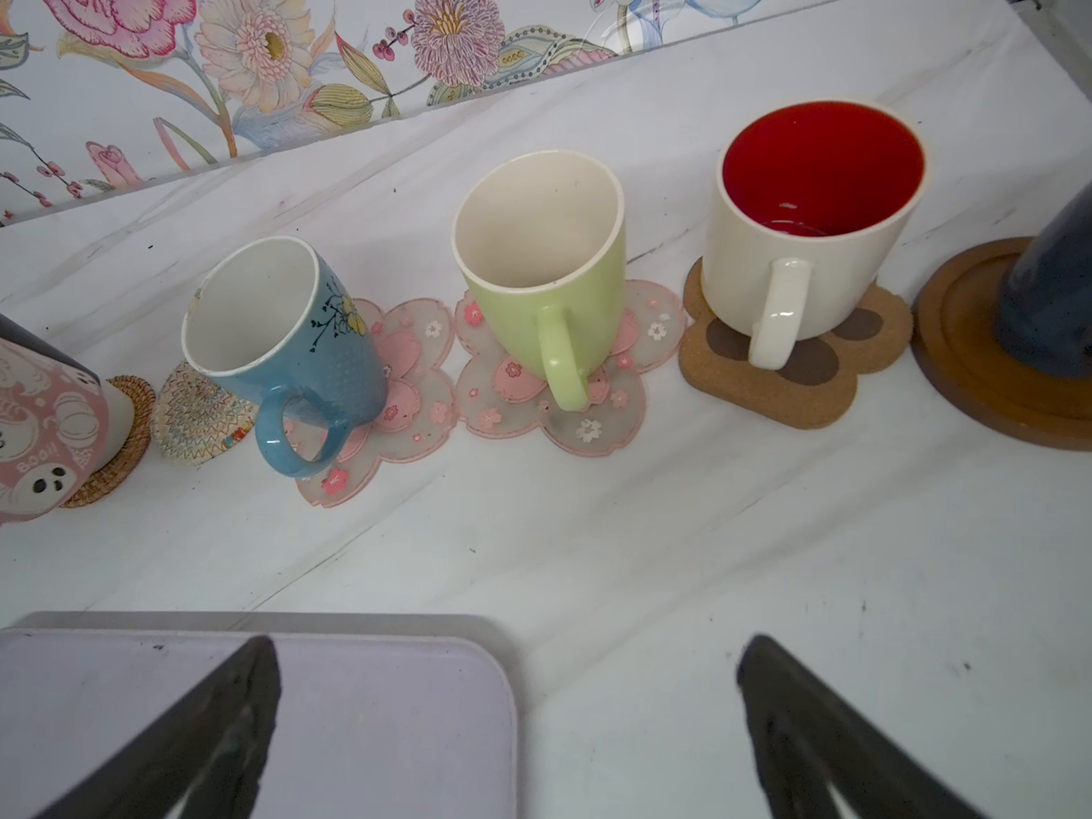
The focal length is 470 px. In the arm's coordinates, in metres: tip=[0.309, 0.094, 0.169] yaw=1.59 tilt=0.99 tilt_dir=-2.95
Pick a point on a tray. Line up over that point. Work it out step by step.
Tray: at (360, 724)
Spot straight below the gripper: (583, 665)
Gap right in the image ≈ -0.115 m
Gap up in the image ≈ -0.024 m
Image right, in the arm's axes = (cos(yaw), sin(yaw)) = (cos(1.59), sin(1.59)) = (-0.019, 1.000)
Image up, in the arm's axes = (-sin(yaw), cos(yaw)) = (-1.000, -0.019)
Move = gap right × image right + gap up × image up = -0.115 × (-0.019, 1.000) + (-0.024) × (-1.000, -0.019) = (0.026, -0.115) m
Target = tip + move = (0.309, 0.094) + (0.026, -0.115) = (0.335, -0.021) m
Length of the move = √(0.026² + (-0.115)²) = 0.118 m
Already lined up (within 0.02 m)? 0.118 ≥ 0.02, so no
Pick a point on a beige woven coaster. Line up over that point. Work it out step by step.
Beige woven coaster: at (199, 421)
Spot straight below the gripper: (583, 665)
Gap right in the image ≈ -0.277 m
Gap up in the image ≈ 0.157 m
Image right, in the arm's axes = (cos(yaw), sin(yaw)) = (cos(1.59), sin(1.59)) = (-0.019, 1.000)
Image up, in the arm's axes = (-sin(yaw), cos(yaw)) = (-1.000, -0.019)
Move = gap right × image right + gap up × image up = -0.277 × (-0.019, 1.000) + 0.157 × (-1.000, -0.019) = (-0.152, -0.280) m
Target = tip + move = (0.309, 0.094) + (-0.152, -0.280) = (0.157, -0.186) m
Length of the move = √((-0.152)² + (-0.280)²) = 0.319 m
Already lined up (within 0.02 m)? 0.319 ≥ 0.02, so no
